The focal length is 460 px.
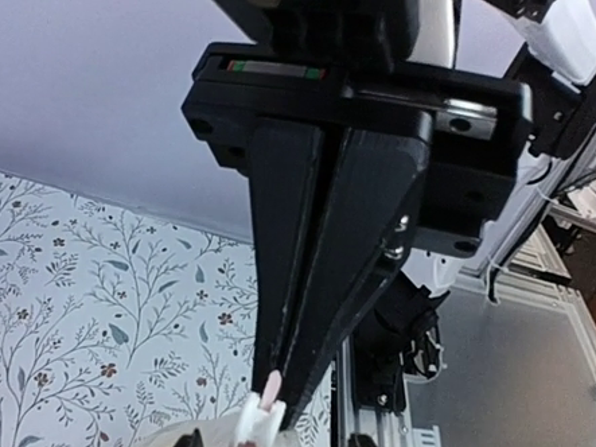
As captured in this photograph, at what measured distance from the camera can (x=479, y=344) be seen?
66.2 cm

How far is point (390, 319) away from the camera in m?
0.51

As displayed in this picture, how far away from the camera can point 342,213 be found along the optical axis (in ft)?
0.35

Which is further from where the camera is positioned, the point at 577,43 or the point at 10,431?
the point at 10,431

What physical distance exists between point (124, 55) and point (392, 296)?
0.46 metres

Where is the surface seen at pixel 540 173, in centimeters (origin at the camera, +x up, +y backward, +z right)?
(5.0, -41.6, 24.4)

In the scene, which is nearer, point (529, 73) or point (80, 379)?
point (529, 73)

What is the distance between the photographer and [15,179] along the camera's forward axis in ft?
2.03

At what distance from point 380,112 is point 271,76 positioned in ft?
0.11

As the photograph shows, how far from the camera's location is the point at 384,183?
0.11 metres

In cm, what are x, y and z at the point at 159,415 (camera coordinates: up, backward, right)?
(-20.0, -43.4, -14.2)

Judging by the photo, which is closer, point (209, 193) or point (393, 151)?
point (393, 151)

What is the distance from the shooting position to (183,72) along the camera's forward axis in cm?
58.0

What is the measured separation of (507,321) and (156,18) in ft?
2.37

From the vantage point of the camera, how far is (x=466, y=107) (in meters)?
0.12

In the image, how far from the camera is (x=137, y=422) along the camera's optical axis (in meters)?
0.42

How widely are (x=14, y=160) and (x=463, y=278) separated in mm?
803

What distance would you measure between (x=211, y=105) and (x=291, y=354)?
2.74 inches

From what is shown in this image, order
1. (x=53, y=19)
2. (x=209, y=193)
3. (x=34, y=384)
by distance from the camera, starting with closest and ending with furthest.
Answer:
(x=34, y=384)
(x=53, y=19)
(x=209, y=193)

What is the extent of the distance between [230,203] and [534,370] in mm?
559

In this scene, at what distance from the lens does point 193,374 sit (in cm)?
48.4

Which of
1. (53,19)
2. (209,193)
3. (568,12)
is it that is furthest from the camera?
(209,193)

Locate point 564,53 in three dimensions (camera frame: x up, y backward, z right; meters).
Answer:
(0.129, -0.296, 0.206)
